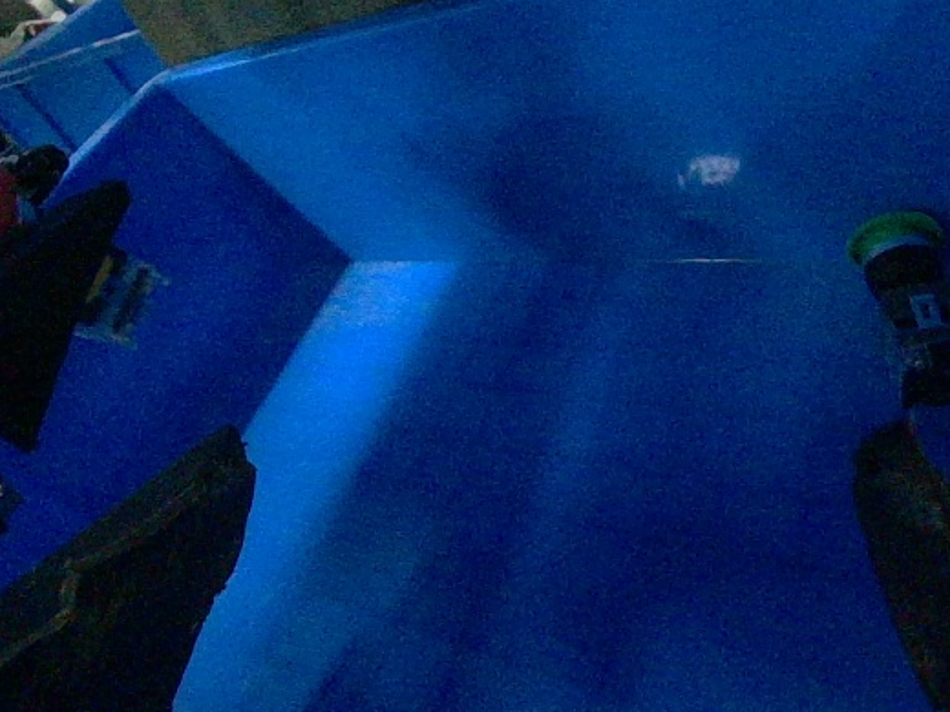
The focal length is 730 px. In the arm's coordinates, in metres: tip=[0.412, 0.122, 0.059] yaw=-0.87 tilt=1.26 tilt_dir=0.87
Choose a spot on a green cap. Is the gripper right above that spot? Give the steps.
Green cap: pixel (894, 227)
Going straight down, the gripper lands at: (798, 707)
Offset right in the picture ≈ 0.084 m
Offset up in the picture ≈ 0.168 m
Picture right, in the arm's axes = (cos(yaw), sin(yaw)) = (cos(-0.87), sin(-0.87)) = (0.645, -0.764)
Picture up, in the arm's axes = (-sin(yaw), cos(yaw)) = (0.764, 0.645)
Move = offset right × picture right + offset up × picture up = 0.084 × (0.645, -0.764) + 0.168 × (0.764, 0.645) = (0.183, 0.044) m
Goal = tip + move = (0.412, 0.122) + (0.183, 0.044) = (0.595, 0.166) m
Length of the move = √(0.183² + 0.044²) = 0.188 m
Lined up (within 0.02 m)? 0.188 ≥ 0.02, so no
